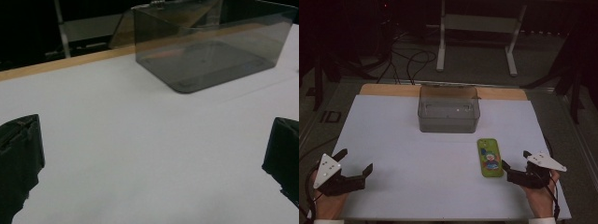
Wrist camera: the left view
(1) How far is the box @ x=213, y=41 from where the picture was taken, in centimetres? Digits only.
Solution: 31.2
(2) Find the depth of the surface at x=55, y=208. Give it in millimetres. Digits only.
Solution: 188
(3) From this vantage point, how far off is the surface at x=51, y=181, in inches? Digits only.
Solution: 8.3
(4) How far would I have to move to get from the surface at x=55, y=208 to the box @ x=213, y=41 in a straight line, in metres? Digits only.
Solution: 0.276
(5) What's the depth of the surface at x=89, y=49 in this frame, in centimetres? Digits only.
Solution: 189.9
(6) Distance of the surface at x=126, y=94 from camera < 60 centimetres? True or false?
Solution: true
